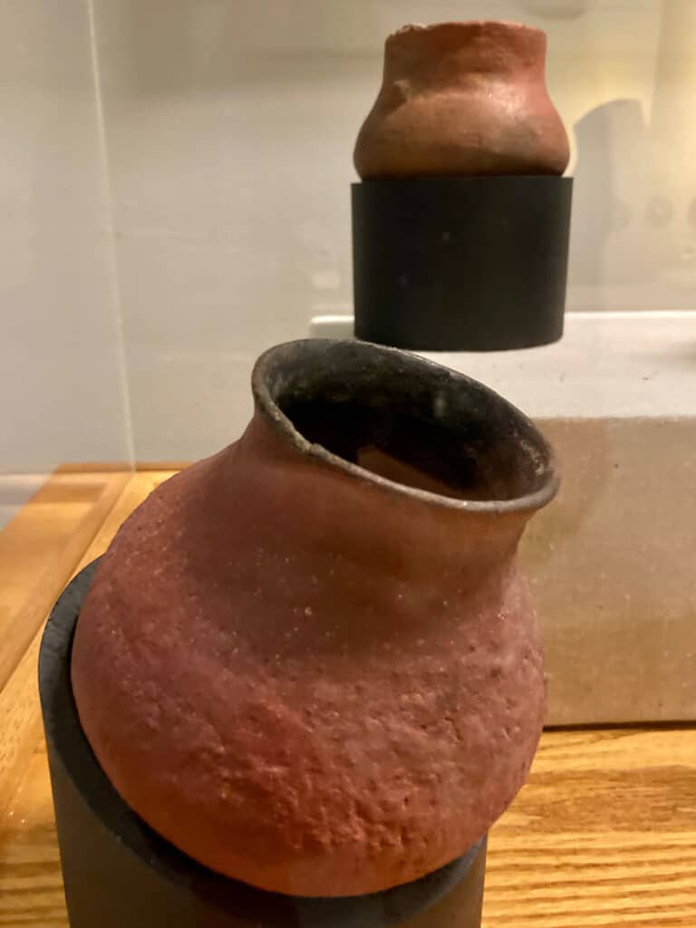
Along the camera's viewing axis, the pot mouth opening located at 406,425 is 455 millimeters out.
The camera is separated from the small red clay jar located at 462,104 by 661 millimeters.
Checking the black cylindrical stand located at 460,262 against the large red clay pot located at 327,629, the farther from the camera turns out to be the black cylindrical stand.
